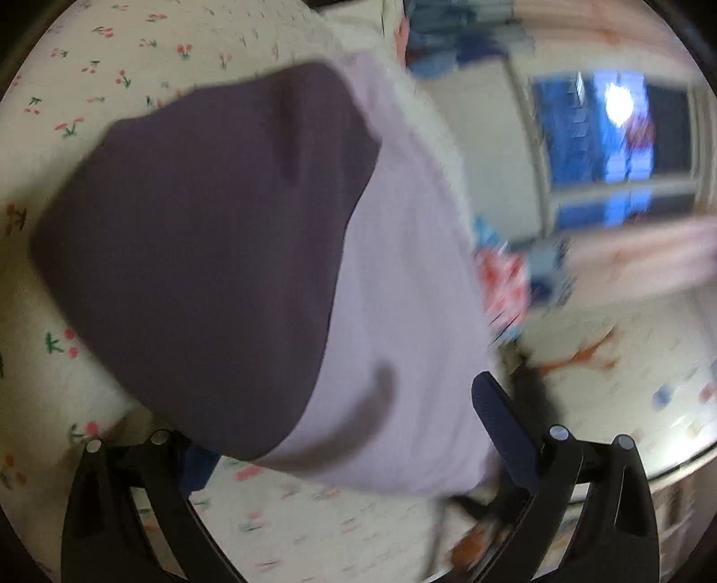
> Let me know the depth of the point at (515, 371). Answer in inches.
33in
> How far apart, point to point, are the point at (557, 196) and the point at (515, 371) in inches?
40in
> How distant is the point at (471, 101) from the point at (571, 383) in inches?
68in
> Between the point at (515, 179) and the point at (471, 77), how far is it in inches?
21in
